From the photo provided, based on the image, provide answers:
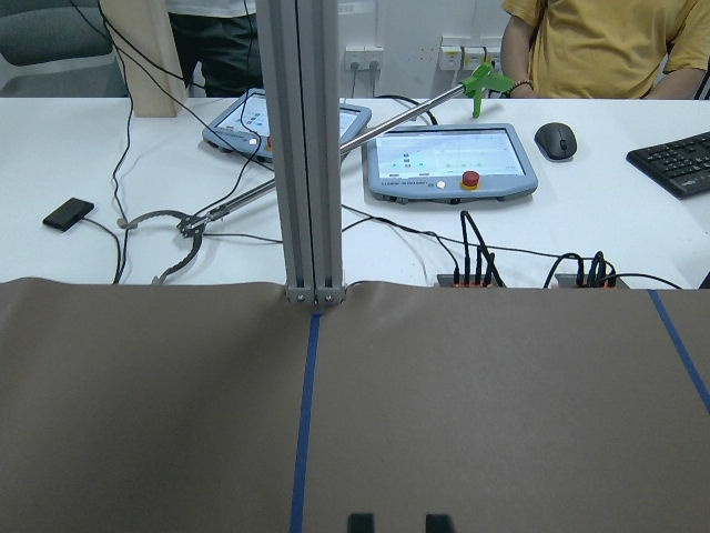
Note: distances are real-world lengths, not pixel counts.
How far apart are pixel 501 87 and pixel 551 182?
286 mm

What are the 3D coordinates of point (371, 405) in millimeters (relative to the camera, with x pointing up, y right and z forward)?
(-140, 16, 507)

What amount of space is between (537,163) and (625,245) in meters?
0.253

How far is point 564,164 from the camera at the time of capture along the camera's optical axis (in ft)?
3.291

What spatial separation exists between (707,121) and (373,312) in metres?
0.996

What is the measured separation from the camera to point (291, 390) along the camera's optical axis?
1.705ft

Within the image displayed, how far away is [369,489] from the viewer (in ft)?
1.469

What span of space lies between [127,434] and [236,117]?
75.4cm

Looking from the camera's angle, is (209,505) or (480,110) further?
(480,110)

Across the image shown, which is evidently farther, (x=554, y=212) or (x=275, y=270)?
(x=554, y=212)

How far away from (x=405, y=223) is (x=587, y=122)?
542mm

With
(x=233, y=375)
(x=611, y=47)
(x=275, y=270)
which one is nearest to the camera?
(x=233, y=375)

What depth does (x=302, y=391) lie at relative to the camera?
51.9cm

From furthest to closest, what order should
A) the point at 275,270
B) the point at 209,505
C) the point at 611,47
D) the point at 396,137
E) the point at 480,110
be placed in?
1. the point at 611,47
2. the point at 480,110
3. the point at 396,137
4. the point at 275,270
5. the point at 209,505

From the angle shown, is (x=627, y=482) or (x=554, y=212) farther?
(x=554, y=212)

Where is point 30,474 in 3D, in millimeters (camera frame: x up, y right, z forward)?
(-188, -291, 456)

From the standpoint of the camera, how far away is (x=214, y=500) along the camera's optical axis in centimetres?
44.1

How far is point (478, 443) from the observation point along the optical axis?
18.83 inches

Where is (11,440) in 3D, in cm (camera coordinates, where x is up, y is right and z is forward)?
(-16.6, -32.4, 48.1)

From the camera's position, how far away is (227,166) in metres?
0.995

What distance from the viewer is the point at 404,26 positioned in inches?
88.76

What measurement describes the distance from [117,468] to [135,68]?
870mm

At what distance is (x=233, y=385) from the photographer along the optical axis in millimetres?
523
